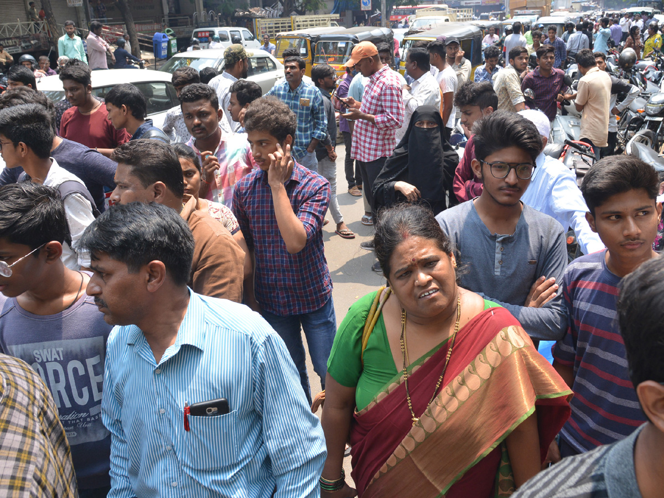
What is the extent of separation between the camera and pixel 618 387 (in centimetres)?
175

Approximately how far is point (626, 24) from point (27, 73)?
30482 mm

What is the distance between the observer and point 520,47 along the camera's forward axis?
346 inches

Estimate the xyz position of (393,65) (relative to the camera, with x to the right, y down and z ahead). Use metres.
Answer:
(1.89, -5.63, 16.75)

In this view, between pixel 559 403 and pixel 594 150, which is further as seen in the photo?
pixel 594 150

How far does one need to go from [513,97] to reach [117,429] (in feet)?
20.1

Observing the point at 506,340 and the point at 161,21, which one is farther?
the point at 161,21

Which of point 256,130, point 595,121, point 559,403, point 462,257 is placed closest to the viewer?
point 559,403

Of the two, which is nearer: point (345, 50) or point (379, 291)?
point (379, 291)

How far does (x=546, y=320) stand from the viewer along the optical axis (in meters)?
1.94

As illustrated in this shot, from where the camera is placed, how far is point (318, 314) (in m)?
2.95

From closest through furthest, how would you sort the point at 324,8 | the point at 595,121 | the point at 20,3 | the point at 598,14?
the point at 595,121
the point at 20,3
the point at 324,8
the point at 598,14

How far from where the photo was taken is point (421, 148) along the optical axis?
3434 mm

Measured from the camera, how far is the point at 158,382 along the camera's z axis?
1478 millimetres

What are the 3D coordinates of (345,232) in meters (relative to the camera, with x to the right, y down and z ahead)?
(0.15, -0.18, 6.20)

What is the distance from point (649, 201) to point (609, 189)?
0.49 ft

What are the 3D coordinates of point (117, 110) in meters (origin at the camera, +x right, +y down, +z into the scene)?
(-1.73, -1.12, 4.41)

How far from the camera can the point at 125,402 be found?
5.16 feet

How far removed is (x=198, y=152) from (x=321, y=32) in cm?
1341

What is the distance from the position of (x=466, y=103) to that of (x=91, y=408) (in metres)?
3.32

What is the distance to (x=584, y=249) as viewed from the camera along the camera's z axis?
2.57 metres

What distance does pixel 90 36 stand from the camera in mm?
13781

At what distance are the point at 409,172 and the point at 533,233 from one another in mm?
1435
